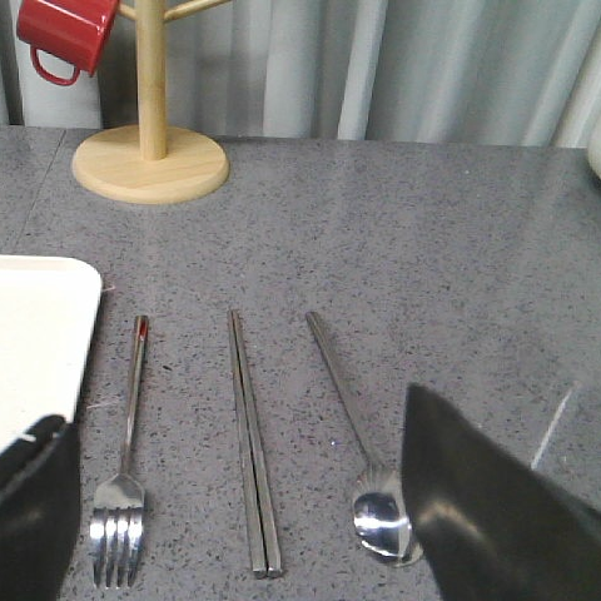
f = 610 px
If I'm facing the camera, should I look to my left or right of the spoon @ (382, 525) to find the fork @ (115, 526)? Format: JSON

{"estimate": "right"}

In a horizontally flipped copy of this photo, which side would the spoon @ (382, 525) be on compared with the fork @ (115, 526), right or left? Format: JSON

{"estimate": "left"}

